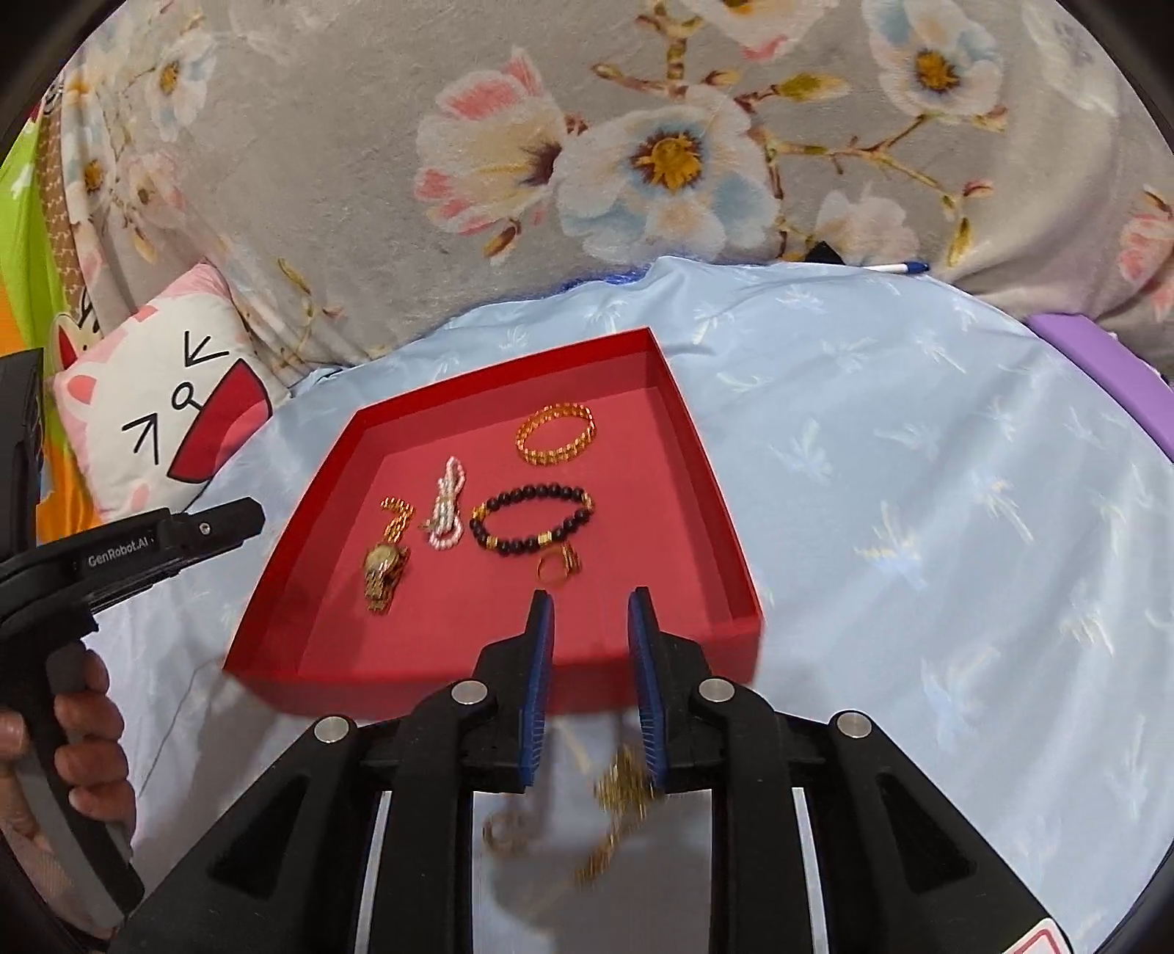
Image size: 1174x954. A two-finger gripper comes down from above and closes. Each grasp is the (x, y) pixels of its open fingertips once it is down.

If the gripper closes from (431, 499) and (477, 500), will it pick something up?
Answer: Yes

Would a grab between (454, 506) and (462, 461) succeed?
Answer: No

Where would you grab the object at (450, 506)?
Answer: [[431, 501], [476, 498]]

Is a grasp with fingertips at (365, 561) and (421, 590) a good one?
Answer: Yes

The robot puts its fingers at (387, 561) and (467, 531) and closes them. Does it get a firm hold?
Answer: No

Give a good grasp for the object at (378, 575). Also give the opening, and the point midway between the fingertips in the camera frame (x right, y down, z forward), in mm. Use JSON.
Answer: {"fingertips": [[353, 591], [431, 563]], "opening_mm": 55, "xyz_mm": [-115, 49, 241]}

